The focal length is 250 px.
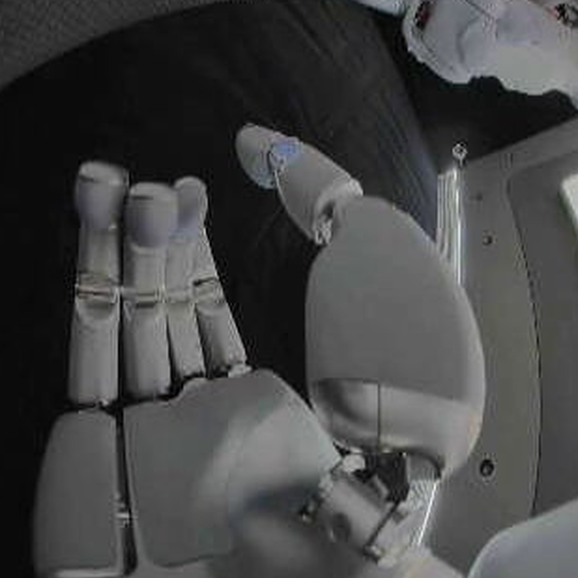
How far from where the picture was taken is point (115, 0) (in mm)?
132

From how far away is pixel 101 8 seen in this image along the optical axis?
0.127 m

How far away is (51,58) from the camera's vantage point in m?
0.123

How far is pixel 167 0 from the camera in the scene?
19.0cm
